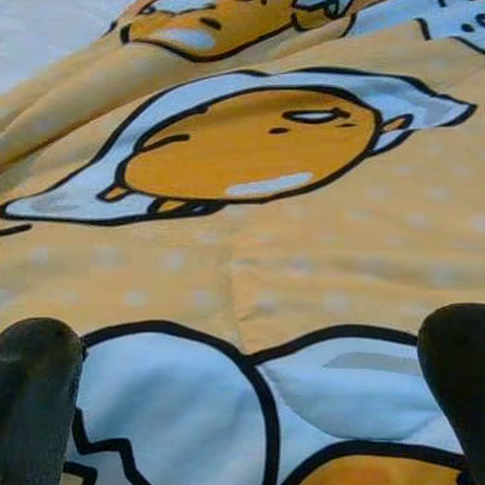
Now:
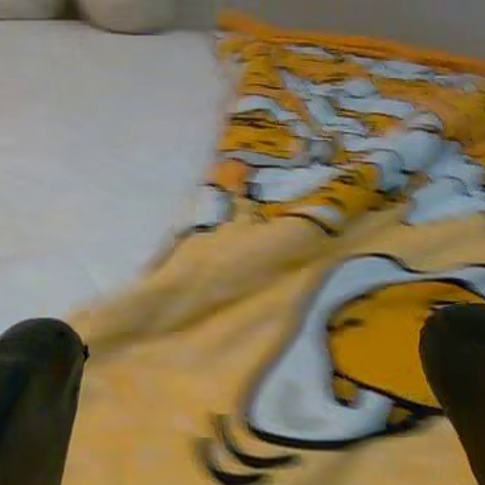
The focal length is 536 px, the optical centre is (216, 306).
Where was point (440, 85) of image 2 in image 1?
out of view
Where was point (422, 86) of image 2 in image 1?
out of view
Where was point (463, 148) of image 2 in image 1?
out of view
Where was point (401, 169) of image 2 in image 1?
out of view
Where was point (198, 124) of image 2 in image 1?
out of view
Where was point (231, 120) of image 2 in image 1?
out of view
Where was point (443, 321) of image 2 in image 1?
on the gripper
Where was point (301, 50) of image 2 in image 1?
out of view
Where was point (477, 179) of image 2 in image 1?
out of view
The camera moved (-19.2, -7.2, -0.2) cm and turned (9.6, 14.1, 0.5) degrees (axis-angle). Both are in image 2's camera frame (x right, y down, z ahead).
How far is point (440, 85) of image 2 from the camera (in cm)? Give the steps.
Same point in image 1: out of view, so can't triangulate
Depth ≈ 95.6 cm
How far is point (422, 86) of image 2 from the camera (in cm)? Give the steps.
Same point in image 1: out of view, so can't triangulate
Depth ≈ 93.8 cm
